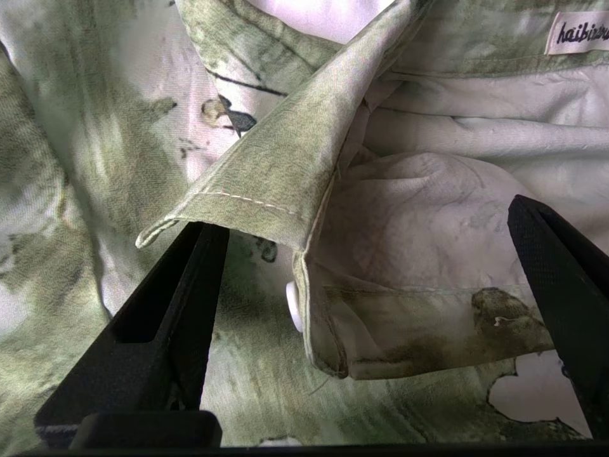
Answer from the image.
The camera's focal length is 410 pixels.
[request] i need the depth for point (243,402)
(in centimeters)
[reply] 13.9 centimeters
[request] What's the range from the camera to point (59,282)? (in centimeters)
[reply] 12.6 centimeters
[request] Range to point (528,362)? (in centimeters)
[reply] 15.7 centimeters
[request] what is distance of point (203,142) to the camera
(in centimeters)
[reply] 14.5 centimeters
[request] Checking: how far is point (29,62) from my camera right now? (in centimeters)
[reply] 12.8 centimeters
